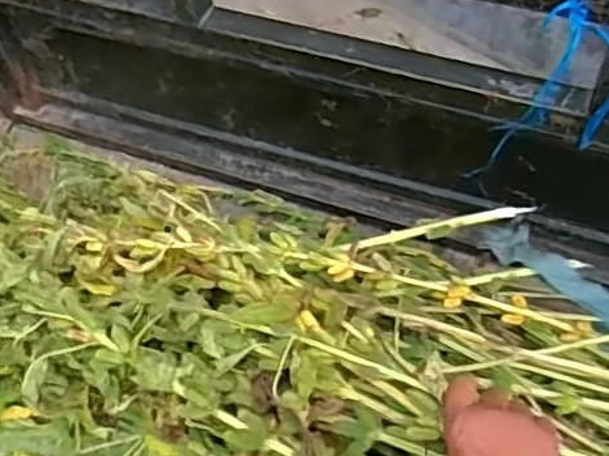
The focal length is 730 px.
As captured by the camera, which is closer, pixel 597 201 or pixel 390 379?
pixel 390 379

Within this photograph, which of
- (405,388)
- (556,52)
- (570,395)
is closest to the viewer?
(405,388)

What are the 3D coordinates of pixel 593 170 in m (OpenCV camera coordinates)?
(0.305, -0.060, 0.768)

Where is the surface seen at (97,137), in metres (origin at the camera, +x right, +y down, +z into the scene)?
(-0.306, -0.133, 1.089)

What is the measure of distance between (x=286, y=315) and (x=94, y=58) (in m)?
0.505

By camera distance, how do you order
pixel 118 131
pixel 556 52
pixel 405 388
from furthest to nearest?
1. pixel 556 52
2. pixel 118 131
3. pixel 405 388

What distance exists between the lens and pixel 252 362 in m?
0.671

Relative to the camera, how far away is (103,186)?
3.219 feet

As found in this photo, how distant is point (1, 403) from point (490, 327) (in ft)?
1.840

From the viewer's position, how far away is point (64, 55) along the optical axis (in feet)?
3.235

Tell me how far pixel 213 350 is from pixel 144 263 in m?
0.133

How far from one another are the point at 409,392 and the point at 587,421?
0.941ft

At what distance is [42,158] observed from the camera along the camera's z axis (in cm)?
108.9

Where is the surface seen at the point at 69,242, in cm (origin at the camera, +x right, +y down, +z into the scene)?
(-25.5, 1.6, 80.0)

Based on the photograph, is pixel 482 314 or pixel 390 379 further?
pixel 482 314

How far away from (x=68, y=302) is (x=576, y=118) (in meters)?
0.525

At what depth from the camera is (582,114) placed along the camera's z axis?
0.688 meters

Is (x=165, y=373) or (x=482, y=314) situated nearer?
(x=165, y=373)

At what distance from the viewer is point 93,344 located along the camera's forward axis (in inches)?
27.90

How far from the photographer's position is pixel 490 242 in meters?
0.799

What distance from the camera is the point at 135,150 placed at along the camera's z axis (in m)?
1.069

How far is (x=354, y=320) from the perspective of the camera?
65.0 centimetres

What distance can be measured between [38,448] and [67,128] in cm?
49.3
